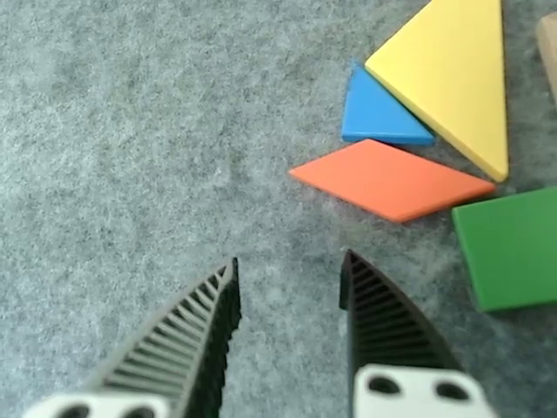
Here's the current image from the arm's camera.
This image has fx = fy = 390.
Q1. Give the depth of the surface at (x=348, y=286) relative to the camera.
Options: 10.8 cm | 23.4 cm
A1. 10.8 cm

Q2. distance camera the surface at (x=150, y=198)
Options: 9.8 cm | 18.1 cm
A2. 18.1 cm

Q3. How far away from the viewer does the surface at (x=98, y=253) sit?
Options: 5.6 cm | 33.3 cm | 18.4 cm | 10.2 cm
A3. 18.4 cm

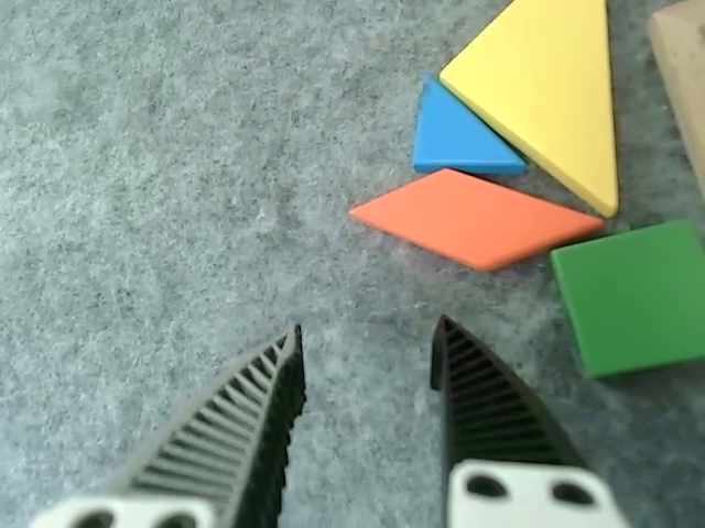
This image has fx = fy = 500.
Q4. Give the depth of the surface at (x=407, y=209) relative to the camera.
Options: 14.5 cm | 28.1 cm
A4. 14.5 cm

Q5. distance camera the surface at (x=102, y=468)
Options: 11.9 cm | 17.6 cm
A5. 17.6 cm

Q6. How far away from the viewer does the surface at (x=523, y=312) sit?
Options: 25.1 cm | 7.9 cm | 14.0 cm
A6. 14.0 cm

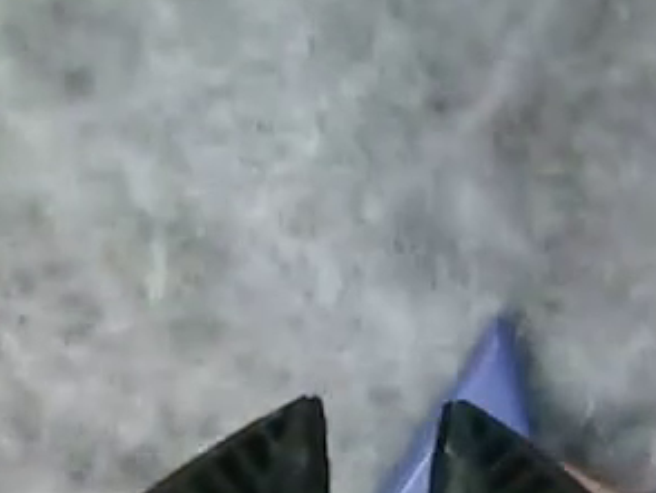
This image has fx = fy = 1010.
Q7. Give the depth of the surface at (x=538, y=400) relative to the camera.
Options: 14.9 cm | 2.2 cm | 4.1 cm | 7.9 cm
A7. 14.9 cm

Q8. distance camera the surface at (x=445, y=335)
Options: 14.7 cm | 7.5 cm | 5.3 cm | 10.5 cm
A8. 14.7 cm

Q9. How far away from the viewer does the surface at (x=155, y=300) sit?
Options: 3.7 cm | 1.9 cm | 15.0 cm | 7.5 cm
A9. 15.0 cm

